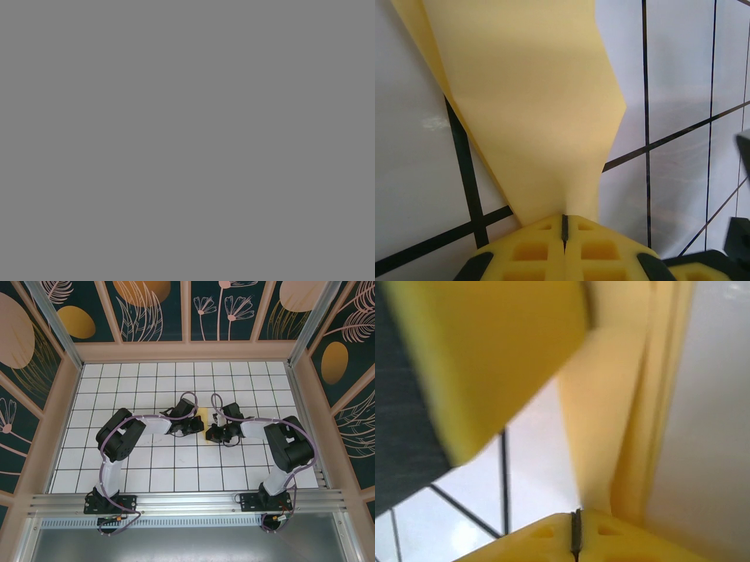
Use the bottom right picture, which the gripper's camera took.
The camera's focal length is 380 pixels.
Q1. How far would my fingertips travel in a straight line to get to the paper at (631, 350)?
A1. About 47 millimeters

